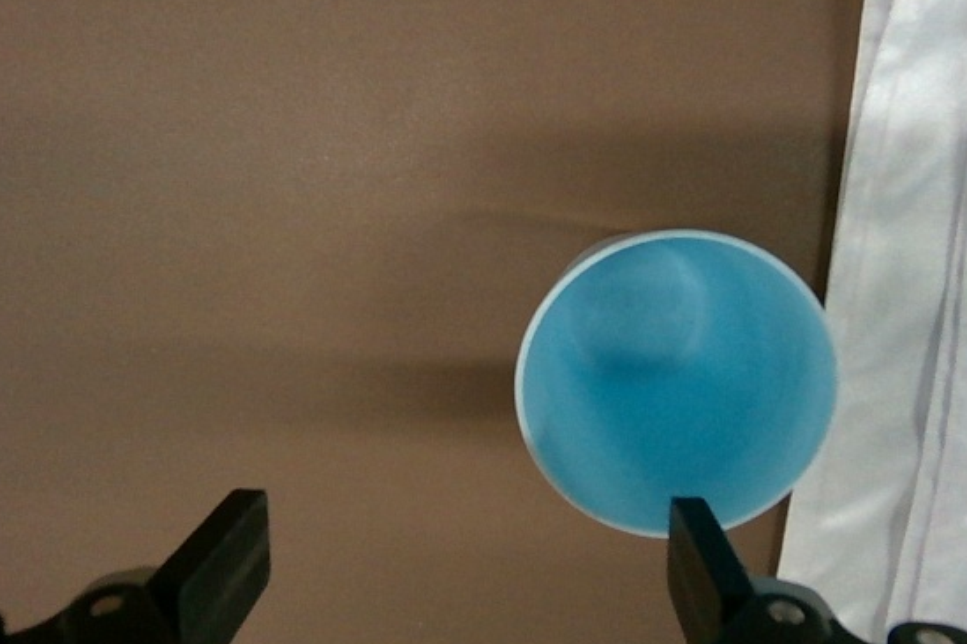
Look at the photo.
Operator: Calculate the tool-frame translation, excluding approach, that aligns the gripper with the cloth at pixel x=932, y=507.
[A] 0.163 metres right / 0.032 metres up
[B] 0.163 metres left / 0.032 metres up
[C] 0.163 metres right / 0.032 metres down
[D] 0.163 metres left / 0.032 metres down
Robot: [C] 0.163 metres right / 0.032 metres down
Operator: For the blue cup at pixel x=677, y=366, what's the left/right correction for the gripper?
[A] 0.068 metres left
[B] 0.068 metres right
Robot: [B] 0.068 metres right
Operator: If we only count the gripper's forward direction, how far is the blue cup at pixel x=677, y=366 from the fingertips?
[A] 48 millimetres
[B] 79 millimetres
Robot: [B] 79 millimetres
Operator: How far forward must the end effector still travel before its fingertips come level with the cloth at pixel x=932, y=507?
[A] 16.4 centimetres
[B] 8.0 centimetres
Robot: [B] 8.0 centimetres
